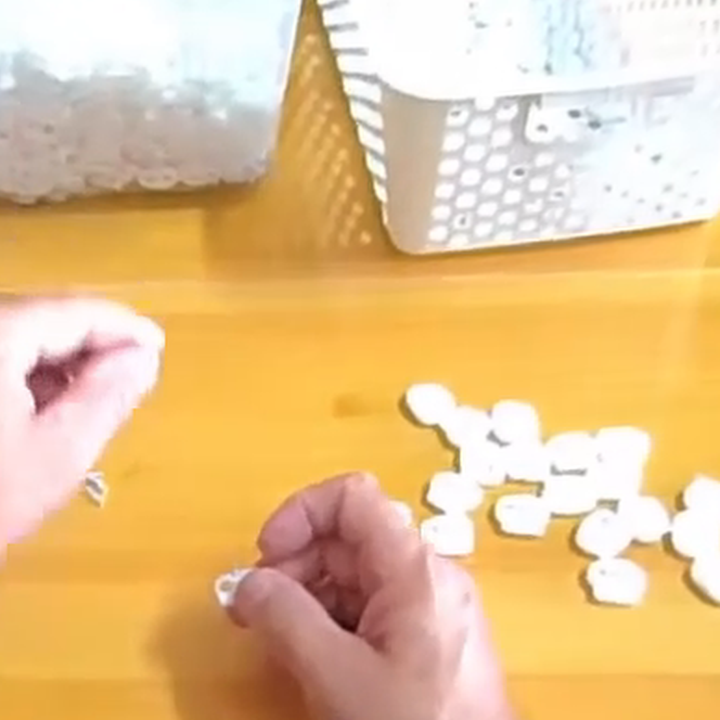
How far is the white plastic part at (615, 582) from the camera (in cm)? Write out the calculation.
Opposite edges: (583, 581), (647, 581)
Physical span ≈ 2.6 cm
Span in the image = 647 - 583 = 64 px
Focal length ≈ 1170 px
Distance = focal length * physical span / span in the image = 1170 * 2.6 / 64 = 47.5 cm
